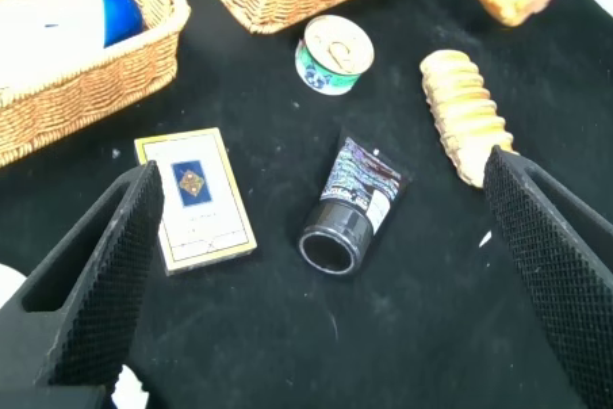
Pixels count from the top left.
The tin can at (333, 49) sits 0.373 m from the camera.
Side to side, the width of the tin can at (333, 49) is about 0.061 m.
